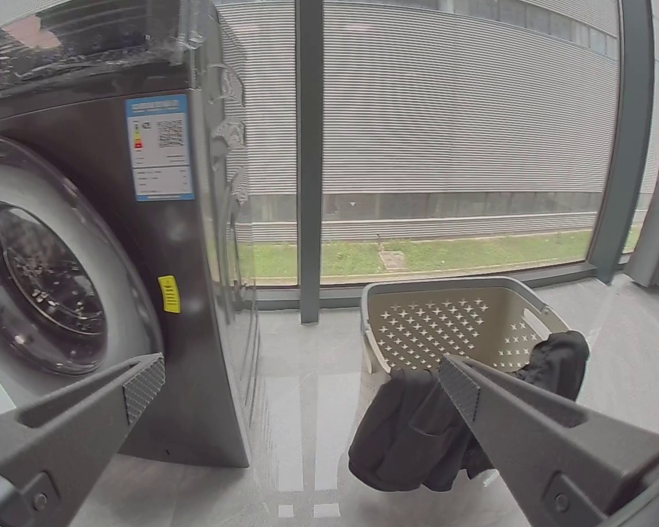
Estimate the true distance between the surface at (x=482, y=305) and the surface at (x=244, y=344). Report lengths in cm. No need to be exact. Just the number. 52
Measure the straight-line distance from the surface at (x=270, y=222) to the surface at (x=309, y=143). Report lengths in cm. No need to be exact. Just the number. 33
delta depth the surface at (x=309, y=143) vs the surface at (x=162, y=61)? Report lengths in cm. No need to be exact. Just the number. 53
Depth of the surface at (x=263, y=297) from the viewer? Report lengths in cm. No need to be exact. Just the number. 106
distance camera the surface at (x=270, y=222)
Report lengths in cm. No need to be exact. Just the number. 97
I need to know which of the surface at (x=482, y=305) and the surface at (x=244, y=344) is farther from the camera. surface at (x=482, y=305)
